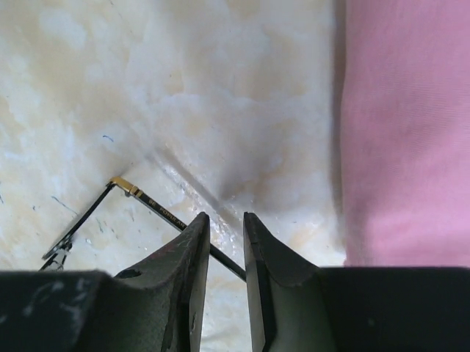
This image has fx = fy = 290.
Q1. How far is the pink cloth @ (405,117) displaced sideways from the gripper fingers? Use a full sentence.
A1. The left/right displacement of the pink cloth relative to the tool tip is 61 mm right.

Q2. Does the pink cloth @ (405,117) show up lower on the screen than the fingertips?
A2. No.

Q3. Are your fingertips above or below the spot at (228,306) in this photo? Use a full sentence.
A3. In the photo, the fingertips are above the spot at (228,306).

